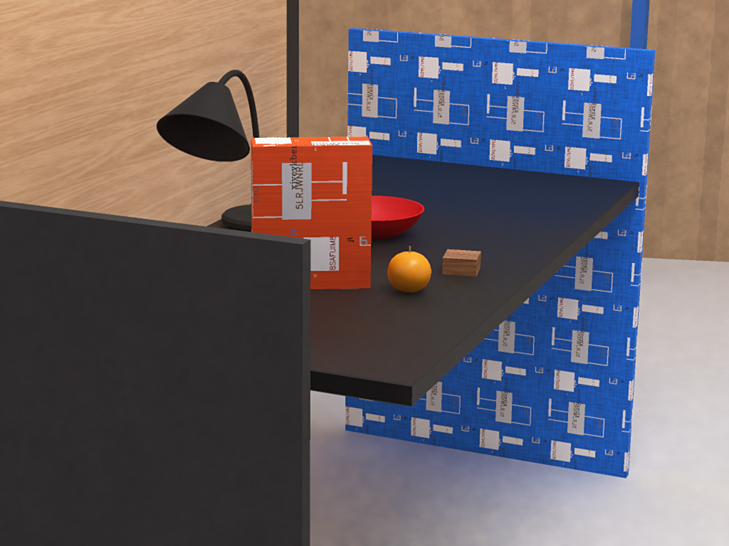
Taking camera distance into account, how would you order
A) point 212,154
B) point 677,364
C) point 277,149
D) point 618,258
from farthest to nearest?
point 677,364
point 618,258
point 212,154
point 277,149

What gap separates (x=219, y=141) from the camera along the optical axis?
8.519ft

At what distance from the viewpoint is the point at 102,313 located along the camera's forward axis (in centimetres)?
178.4

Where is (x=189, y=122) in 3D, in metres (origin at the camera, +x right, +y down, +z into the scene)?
(-0.275, -0.237, 2.586)

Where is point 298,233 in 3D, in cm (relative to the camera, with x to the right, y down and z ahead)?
(-9.7, -5.8, 240.9)

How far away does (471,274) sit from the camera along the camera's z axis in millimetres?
2512

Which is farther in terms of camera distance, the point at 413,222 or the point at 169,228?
the point at 413,222

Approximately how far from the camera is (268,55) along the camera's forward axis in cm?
327.9

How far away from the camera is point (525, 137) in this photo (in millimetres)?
3182

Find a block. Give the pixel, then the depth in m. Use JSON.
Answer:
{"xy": [461, 262], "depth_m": 2.510}

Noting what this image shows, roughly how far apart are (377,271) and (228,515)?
80.8 centimetres

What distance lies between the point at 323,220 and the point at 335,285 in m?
0.103

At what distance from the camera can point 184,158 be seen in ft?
9.855

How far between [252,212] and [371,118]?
92.4 cm

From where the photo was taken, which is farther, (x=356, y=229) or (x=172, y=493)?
(x=356, y=229)

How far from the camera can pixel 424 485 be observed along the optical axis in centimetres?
324.2

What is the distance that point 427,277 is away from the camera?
2412 millimetres

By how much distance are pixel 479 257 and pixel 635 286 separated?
2.392 ft
